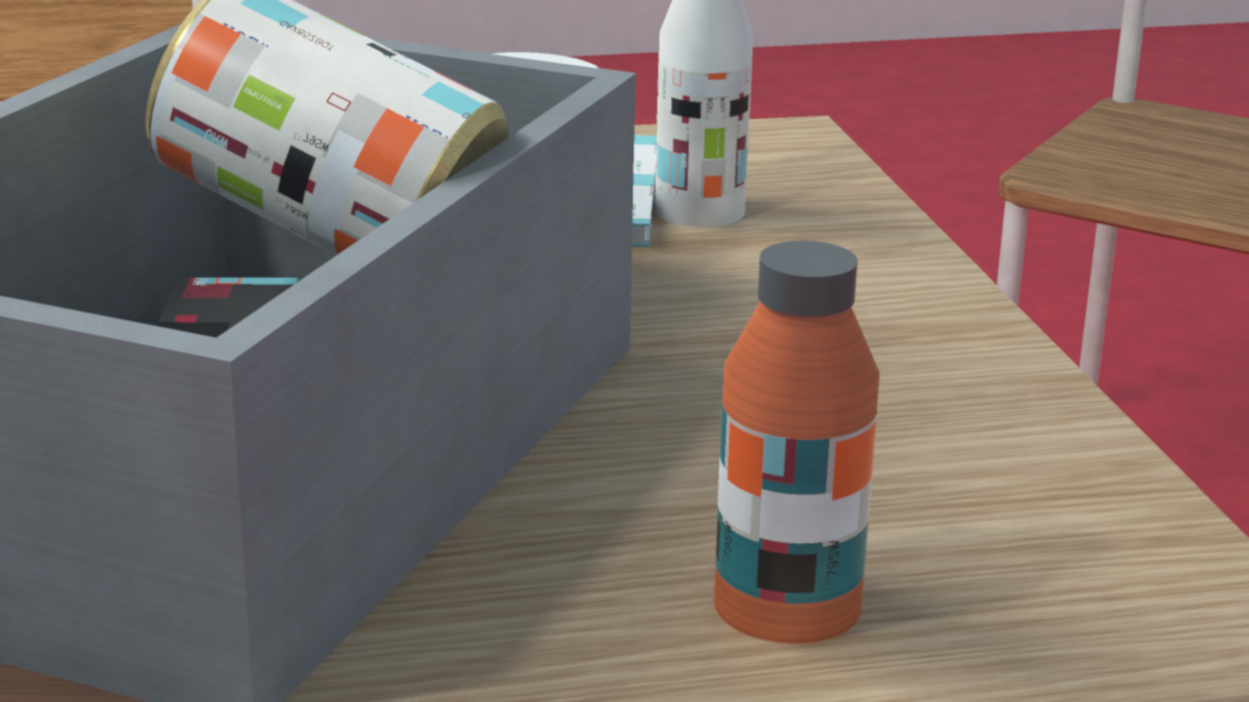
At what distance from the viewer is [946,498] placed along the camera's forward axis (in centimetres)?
74.5

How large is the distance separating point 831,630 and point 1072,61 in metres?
4.051

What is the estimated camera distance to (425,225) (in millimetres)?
654

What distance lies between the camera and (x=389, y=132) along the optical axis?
27.15 inches

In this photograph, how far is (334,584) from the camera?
0.637 m

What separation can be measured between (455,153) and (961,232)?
2.936 m

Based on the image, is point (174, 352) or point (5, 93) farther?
point (5, 93)

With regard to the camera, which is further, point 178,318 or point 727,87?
point 727,87

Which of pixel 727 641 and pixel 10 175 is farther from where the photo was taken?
pixel 10 175

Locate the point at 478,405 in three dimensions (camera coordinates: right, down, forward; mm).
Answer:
(-51, 19, 719)

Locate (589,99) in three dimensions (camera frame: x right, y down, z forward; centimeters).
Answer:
(-1.3, -9.5, 77.6)

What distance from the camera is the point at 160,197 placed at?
2.782 feet

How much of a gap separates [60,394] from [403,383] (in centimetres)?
11.8

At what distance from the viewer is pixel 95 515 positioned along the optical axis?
1.953 ft

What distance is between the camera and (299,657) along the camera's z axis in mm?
623

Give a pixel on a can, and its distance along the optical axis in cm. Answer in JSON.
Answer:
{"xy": [309, 119], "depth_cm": 69.3}

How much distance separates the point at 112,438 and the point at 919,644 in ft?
0.855

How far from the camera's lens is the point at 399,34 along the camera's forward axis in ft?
14.367
